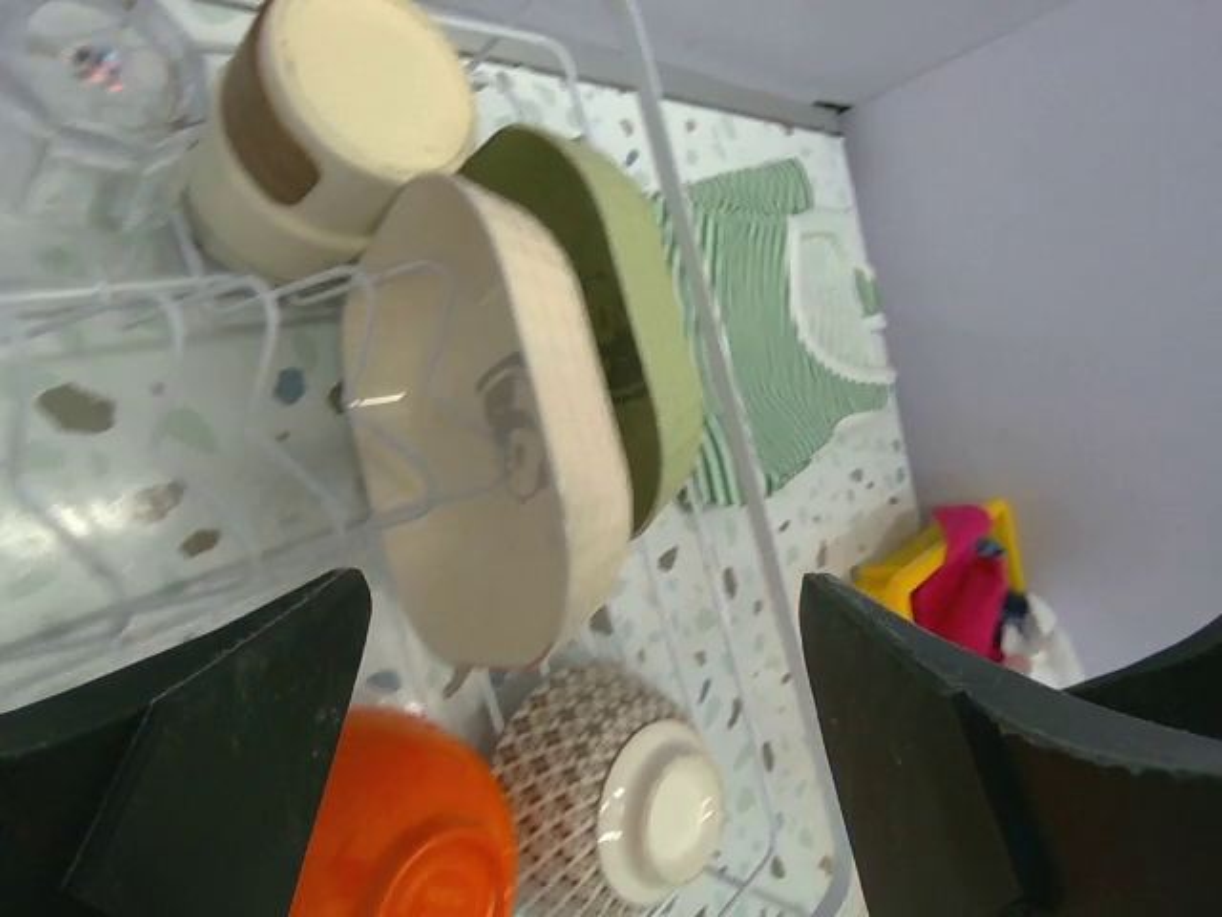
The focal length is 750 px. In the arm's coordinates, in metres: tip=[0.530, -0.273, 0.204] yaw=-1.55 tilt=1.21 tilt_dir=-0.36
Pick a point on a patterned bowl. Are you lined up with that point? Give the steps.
Patterned bowl: at (604, 768)
Going straight down, the gripper lands at: (249, 605)
Gap right in the image ≈ 0.119 m
Gap up in the image ≈ -0.063 m
Image right, in the arm's axes = (cos(yaw), sin(yaw)) = (cos(-1.55), sin(-1.55)) = (0.021, -1.000)
Image up, in the arm's axes = (-sin(yaw), cos(yaw)) = (1.000, 0.021)
Move = gap right × image right + gap up × image up = 0.119 × (0.021, -1.000) + (-0.063) × (1.000, 0.021) = (-0.061, -0.120) m
Goal = tip + move = (0.530, -0.273) + (-0.061, -0.120) = (0.469, -0.393) m
Length of the move = √((-0.061)² + (-0.120)²) = 0.135 m
Lined up (within 0.02 m)? 0.135 ≥ 0.02, so no
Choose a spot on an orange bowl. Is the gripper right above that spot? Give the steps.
Orange bowl: at (413, 830)
Going straight down, the gripper lands at: (249, 605)
Gap right in the image ≈ 0.030 m
Gap up in the image ≈ -0.070 m
Image right, in the arm's axes = (cos(yaw), sin(yaw)) = (cos(-1.55), sin(-1.55)) = (0.021, -1.000)
Image up, in the arm's axes = (-sin(yaw), cos(yaw)) = (1.000, 0.021)
Move = gap right × image right + gap up × image up = 0.030 × (0.021, -1.000) + (-0.070) × (1.000, 0.021) = (-0.069, -0.031) m
Goal = tip + move = (0.530, -0.273) + (-0.069, -0.031) = (0.461, -0.304) m
Length of the move = √((-0.069)² + (-0.031)²) = 0.076 m
Lined up (within 0.02 m)? 0.076 ≥ 0.02, so no
